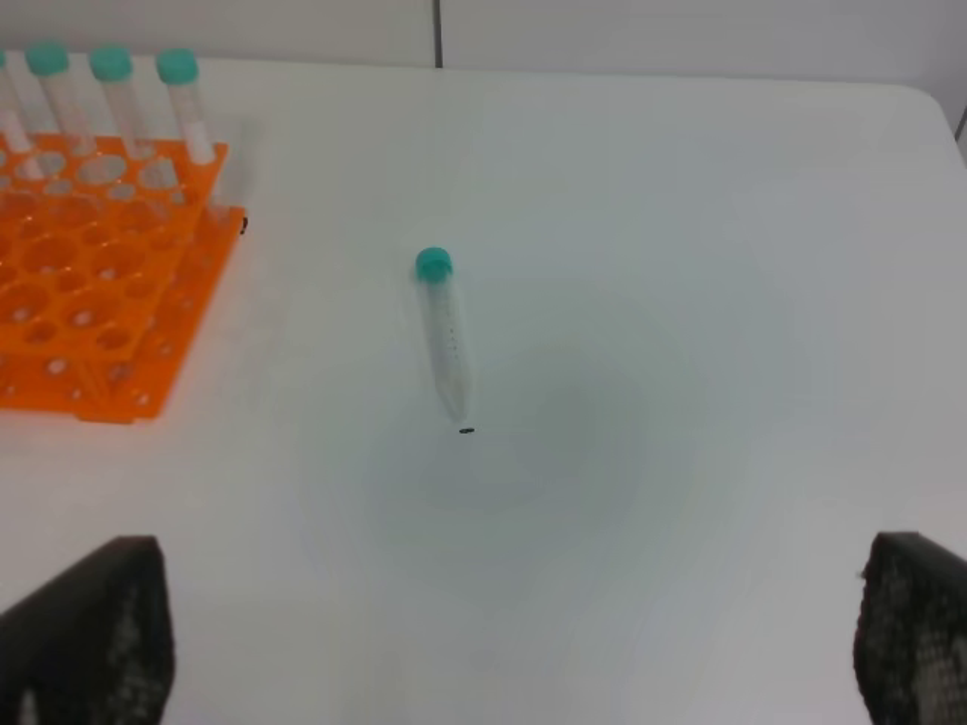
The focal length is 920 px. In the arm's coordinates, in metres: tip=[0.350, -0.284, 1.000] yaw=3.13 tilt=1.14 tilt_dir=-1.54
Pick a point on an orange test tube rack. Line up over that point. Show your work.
Orange test tube rack: pixel (91, 287)
Spot straight below the gripper: below the picture
Gap right in the picture ≈ -0.208 m
Gap up in the picture ≈ 0.287 m
Picture right, in the arm's axes = (cos(yaw), sin(yaw)) = (cos(3.13), sin(3.13)) = (-1.000, 0.012)
Picture up, in the arm's axes = (-sin(yaw), cos(yaw)) = (-0.012, -1.000)
Move = gap right · picture right + gap up · picture up = -0.208 · (-1.000, 0.012) + 0.287 · (-0.012, -1.000) = (0.205, -0.289) m
Goal = tip + move = (0.350, -0.284) + (0.205, -0.289) = (0.555, -0.573) m
Length of the move = √(0.205² + (-0.289)²) = 0.354 m
Lined up already (within 0.02 m)? 0.354 ≥ 0.02, so no
